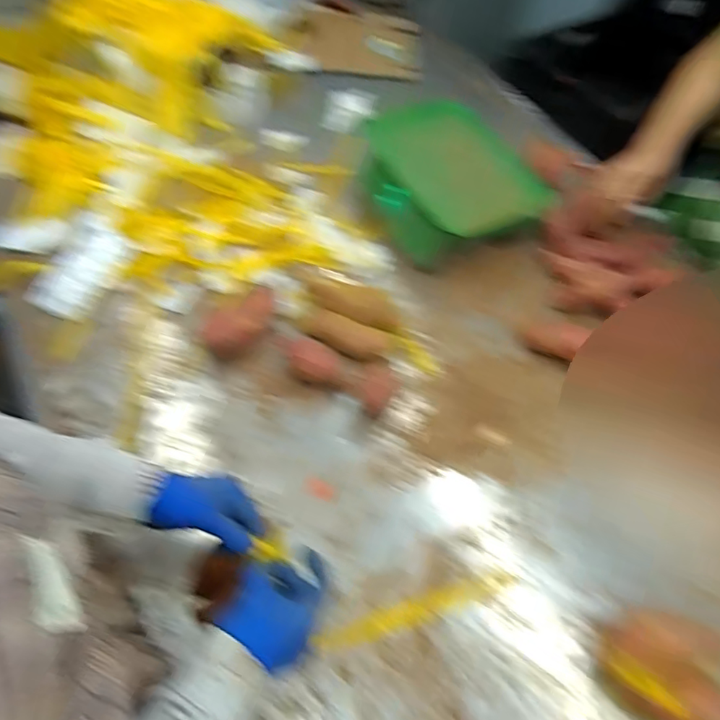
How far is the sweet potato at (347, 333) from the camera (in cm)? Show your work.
Opposite edges: (302, 318), (389, 352)
Physical size ≈ 13.3 cm
Apparent size = sqrt((389 - 302)^2 + (352 - 318)^2) = 93 px
Focal length ≈ 520 px
Distance = focal length * physical size / apparent size = 520 * 13.3 / 93 = 74.4 cm
